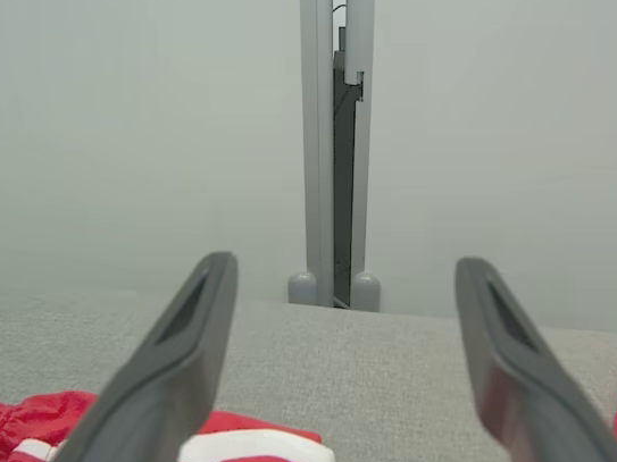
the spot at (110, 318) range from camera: 42 cm
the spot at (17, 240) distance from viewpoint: 81 cm
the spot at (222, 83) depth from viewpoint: 67 cm
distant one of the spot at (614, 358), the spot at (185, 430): the spot at (614, 358)
